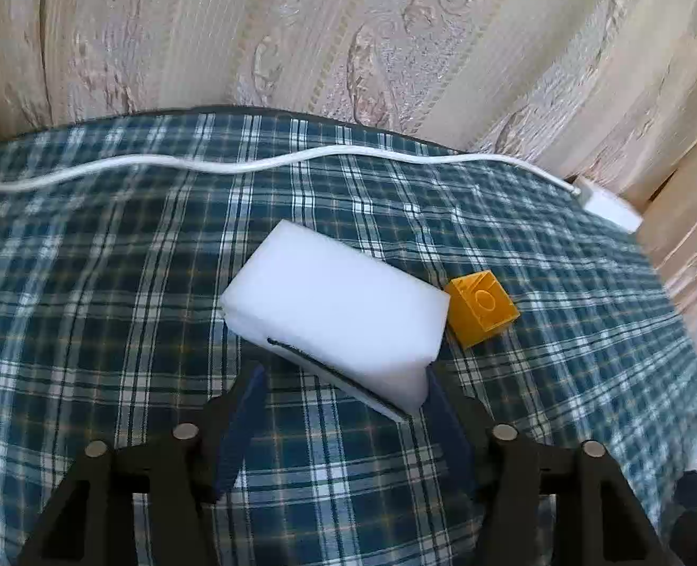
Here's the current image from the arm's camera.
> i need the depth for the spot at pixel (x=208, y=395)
From the lens, the spot at pixel (x=208, y=395) is about 11.4cm away.
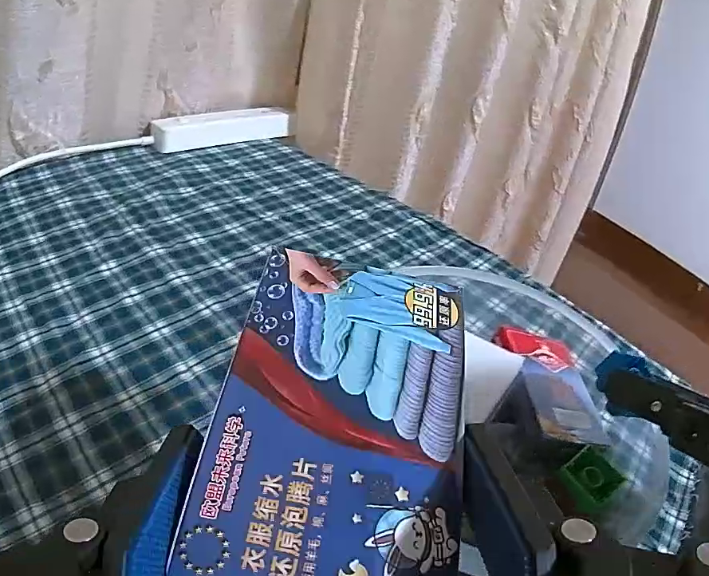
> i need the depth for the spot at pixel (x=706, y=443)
From the lens, the spot at pixel (x=706, y=443) is about 14.4cm away.
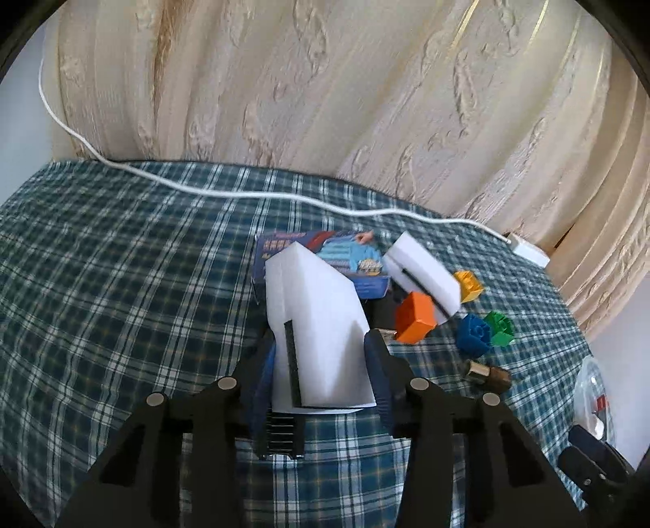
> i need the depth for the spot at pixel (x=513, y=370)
From the lens, the spot at pixel (x=513, y=370) is about 19.7cm away.
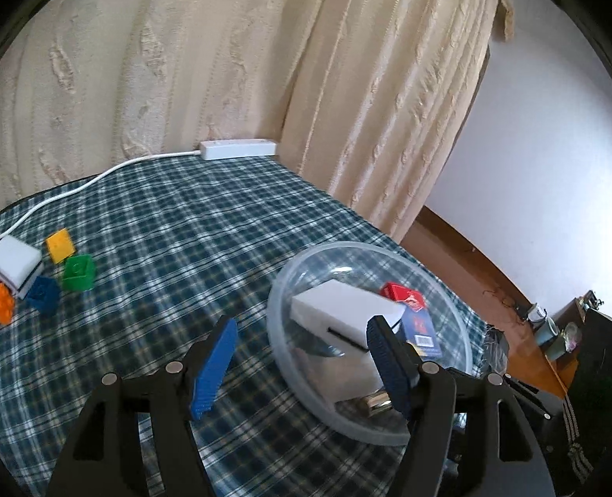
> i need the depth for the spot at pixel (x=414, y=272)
From the lens, the spot at pixel (x=414, y=272) is about 28.5cm away.
